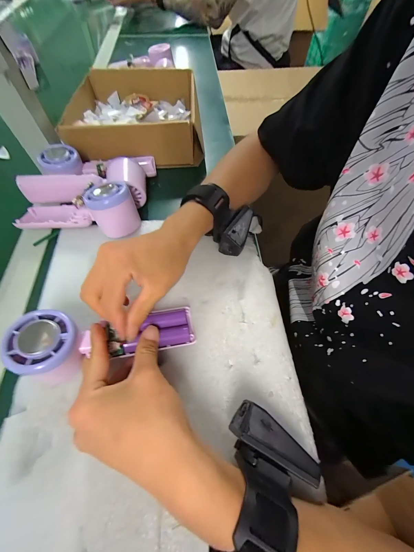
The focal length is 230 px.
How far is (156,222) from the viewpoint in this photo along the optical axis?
0.330 meters

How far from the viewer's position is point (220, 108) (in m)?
0.490

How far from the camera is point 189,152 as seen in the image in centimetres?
38.6

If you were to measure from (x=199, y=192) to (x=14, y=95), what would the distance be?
0.273m

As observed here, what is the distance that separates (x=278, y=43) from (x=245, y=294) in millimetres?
1190

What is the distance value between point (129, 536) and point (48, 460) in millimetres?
90

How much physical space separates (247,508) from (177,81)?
61.3cm

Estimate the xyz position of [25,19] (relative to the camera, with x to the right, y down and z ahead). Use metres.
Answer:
(-0.808, -1.143, 1.016)

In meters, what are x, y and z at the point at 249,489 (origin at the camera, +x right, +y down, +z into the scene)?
(0.028, 0.137, 0.147)

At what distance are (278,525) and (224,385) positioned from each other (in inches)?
4.08

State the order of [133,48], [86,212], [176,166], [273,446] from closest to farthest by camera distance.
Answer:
1. [273,446]
2. [86,212]
3. [176,166]
4. [133,48]

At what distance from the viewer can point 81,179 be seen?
0.317 metres

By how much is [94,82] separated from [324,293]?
0.551m

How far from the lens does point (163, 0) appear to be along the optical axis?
74.4cm

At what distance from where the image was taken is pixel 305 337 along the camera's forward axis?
0.293m

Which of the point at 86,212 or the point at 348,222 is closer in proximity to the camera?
the point at 348,222

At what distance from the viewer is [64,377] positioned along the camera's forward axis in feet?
0.757

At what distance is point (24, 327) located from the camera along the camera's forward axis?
0.652 ft

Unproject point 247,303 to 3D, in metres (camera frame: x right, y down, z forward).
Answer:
(0.048, 0.033, 0.269)

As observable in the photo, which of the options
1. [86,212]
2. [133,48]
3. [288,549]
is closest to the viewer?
[288,549]

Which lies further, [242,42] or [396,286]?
[242,42]

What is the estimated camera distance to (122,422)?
0.497ft

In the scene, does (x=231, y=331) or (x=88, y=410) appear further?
(x=231, y=331)
